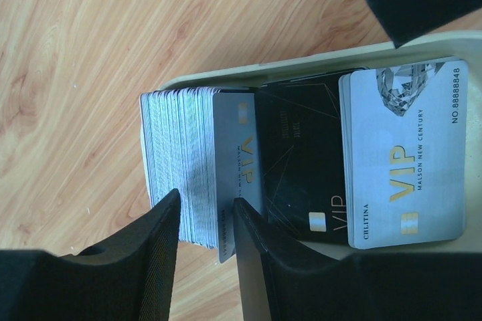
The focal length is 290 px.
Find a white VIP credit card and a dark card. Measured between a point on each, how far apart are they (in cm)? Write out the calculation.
White VIP credit card: at (408, 98), depth ≈ 13.1 cm
Dark card: at (297, 103), depth ≈ 14.8 cm
Gap in the image plane ≈ 4.5 cm
Depth gap = 14.8 - 13.1 = 1.7 cm
Straight-line distance = √(gap in the image plane² + depth gap²) = √(4.5² + 1.7²) = 4.8 cm
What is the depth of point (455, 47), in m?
0.124
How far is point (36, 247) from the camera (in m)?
0.373
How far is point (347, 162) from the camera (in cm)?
14.0
